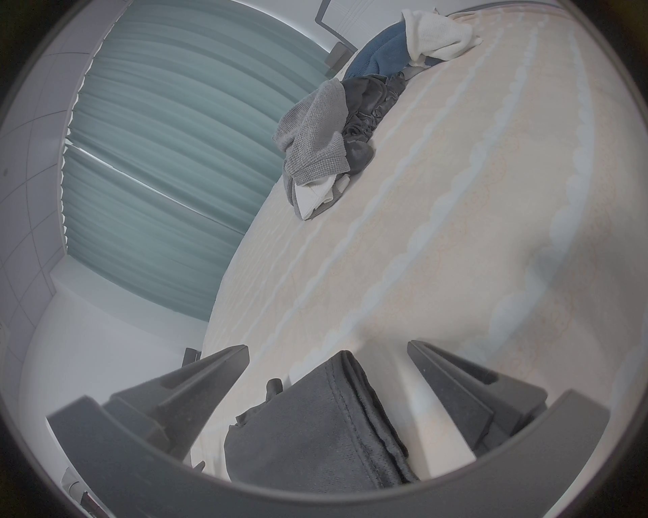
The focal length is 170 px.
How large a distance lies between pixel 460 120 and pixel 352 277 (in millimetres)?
192

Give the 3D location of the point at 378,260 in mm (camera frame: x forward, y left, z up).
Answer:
(143, -46, -1)

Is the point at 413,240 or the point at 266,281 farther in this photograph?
the point at 266,281

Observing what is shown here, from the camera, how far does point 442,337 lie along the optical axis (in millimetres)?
80

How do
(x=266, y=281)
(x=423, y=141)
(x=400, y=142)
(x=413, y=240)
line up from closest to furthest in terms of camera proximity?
(x=413, y=240) < (x=423, y=141) < (x=400, y=142) < (x=266, y=281)

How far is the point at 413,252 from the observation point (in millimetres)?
118

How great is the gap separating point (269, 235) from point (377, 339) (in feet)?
1.586

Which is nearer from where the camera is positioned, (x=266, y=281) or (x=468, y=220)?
(x=468, y=220)

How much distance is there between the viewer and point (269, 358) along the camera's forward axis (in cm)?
22.0

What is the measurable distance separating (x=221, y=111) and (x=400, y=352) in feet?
5.418

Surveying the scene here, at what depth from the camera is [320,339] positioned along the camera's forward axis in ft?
0.520

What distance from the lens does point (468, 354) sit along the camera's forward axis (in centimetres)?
6.6

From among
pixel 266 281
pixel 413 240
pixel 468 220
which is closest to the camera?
pixel 468 220

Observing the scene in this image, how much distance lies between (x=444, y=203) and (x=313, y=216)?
0.676 feet

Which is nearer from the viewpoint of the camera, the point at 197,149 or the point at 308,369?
the point at 308,369

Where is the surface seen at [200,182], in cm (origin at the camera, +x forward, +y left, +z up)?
(122.4, 103.9, 65.1)

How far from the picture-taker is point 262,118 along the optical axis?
1065 millimetres

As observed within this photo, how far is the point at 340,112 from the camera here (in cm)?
22.5

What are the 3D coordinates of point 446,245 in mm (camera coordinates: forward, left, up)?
(99, -79, 9)

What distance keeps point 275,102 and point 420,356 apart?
159.9cm

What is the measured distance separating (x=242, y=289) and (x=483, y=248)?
580 mm

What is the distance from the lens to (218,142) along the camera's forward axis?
42.58 inches

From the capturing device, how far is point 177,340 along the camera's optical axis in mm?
1747
